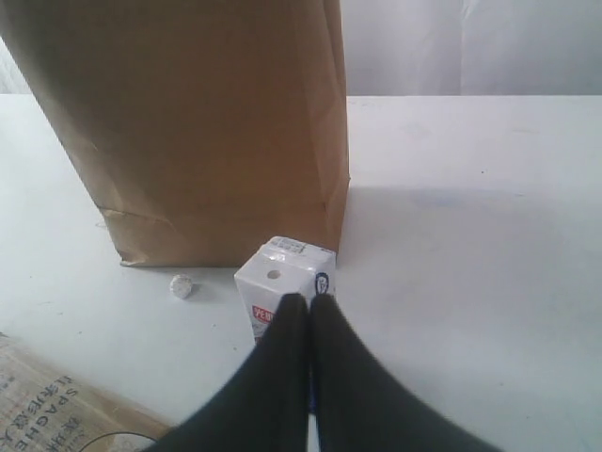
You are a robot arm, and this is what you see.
(1) Depth to the spot at (456,99), please. I need it in inches. Digits only.
Solution: 26.7
(2) Depth to the carton at (282,277), please. I need it in inches. Digits only.
Solution: 10.2
(3) Depth to the spot at (213,268), please. I need it in inches. Digits only.
Solution: 17.0
(4) Depth to the spot at (39,31), please. I need it in inches. Digits only.
Solution: 11.8
(5) Depth to the spot at (278,283), please. I need it in inches. Digits only.
Solution: 10.1
(6) Depth to the spot at (312,269), please. I need it in inches. Digits only.
Solution: 10.3
